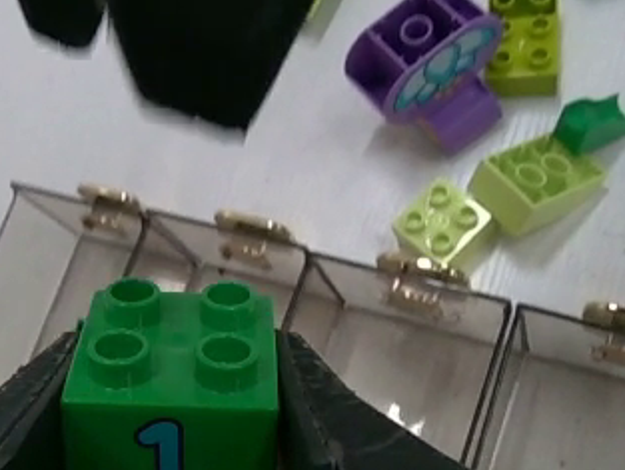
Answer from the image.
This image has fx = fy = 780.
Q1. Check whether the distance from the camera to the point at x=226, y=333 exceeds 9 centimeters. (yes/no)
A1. Yes.

